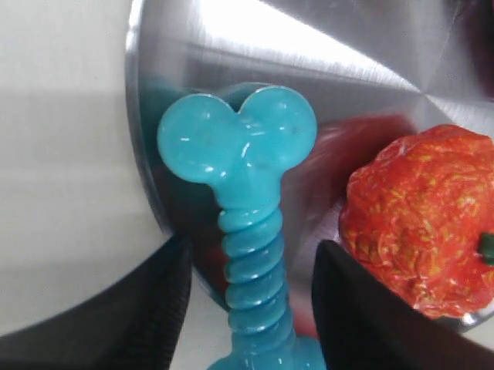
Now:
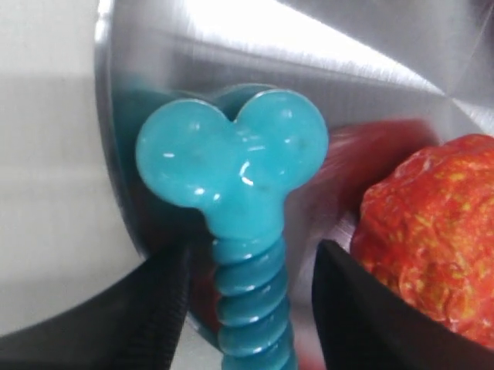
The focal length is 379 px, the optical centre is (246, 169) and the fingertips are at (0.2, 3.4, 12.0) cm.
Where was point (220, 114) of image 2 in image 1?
[226, 105]
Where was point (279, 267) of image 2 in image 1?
[276, 233]
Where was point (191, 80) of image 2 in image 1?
[202, 80]
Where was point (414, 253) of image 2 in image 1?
[389, 222]
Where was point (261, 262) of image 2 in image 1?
[260, 229]
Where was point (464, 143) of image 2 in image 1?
[434, 132]
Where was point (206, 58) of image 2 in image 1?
[214, 61]
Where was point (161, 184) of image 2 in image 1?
[178, 163]
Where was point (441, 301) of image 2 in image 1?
[413, 261]
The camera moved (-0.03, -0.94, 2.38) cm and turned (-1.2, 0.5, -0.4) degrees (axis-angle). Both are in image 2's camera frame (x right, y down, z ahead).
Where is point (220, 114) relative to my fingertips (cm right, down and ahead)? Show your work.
Match in image 1: (226, 105)
Lens distortion: small
Without the rotation = (226, 105) rotated by (1.2, -0.5, 0.4) degrees = (223, 97)
Parallax in y = 97 − 114 = -17 px
Pixels from centre = 97 − 169 = -72 px
Depth = (focal length × move down − pixels from centre × move ahead) ÷ parallax = (379 × (-0.94) − (-72) × 2.38) ÷ (-17) = (-356.26 − (-171.36)) ÷ (-17) = -184.9 ÷ (-17) = 10.9 cm
Right of the camera = (x − centre x) × depth ÷ focal length = (220 − 246) × 10.9 ÷ 379 = -0.7 cm
Down from the camera = (y − centre y) × depth ÷ focal length = (114 − 169) × 10.9 ÷ 379 = -1.6 cm
From the fingertips = (right, down, depth) − fingertips = (-0.7, -1.6, 10.9) − (0.2, 3.4, 12.0) = (-0.9, -5.0, -1.1) cm
If I closed now, would that point be between the fingertips? no
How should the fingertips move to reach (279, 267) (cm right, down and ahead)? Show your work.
Match in image 1: (276, 233)
Lens distortion: small
Without the rotation = (276, 233) rotated by (1.2, -0.5, 0.4) degrees = (272, 225)
Parallax in y = 225 − 267 = -42 px
Pixels from centre = 225 − 169 = 56 px
Depth = (focal length × move down − pixels from centre × move ahead) ÷ parallax = (379 × (-0.94) − 56 × 2.38) ÷ (-42) = (-356.26 − 133.28) ÷ (-42) = -489.54 ÷ (-42) = 11.7 cm
Right of the camera = (x − centre x) × depth ÷ focal length = (279 − 246) × 11.7 ÷ 379 = 1.0 cm
Down from the camera = (y − centre y) × depth ÷ focal length = (267 − 169) × 11.7 ÷ 379 = 3.0 cm
From the fingertips = (right, down, depth) − fingertips = (1.0, 3.0, 11.7) − (0.2, 3.4, 12.0) = (0.8, -0.4, -0.3) cm
If I closed now, would that point be between the fingertips? yes
